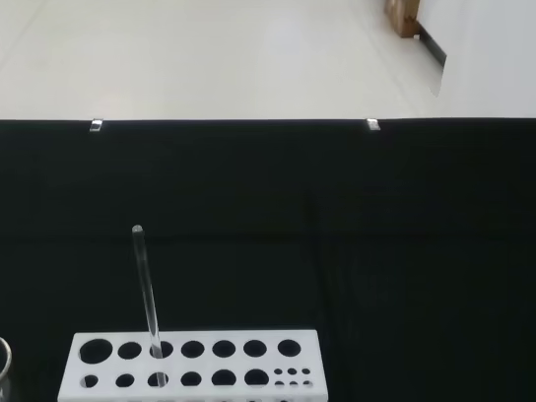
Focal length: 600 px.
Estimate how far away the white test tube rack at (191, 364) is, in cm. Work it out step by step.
Physical size: about 22.6 cm
Edge pixels: (66, 365), (322, 365)
Apparent size = 322 - 66 = 256 px
Depth = focal length * physical size / apparent size = 600 * 22.6 / 256 = 53.0 cm
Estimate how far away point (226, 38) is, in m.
3.223
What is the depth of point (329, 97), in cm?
272.5
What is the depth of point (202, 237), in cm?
81.6
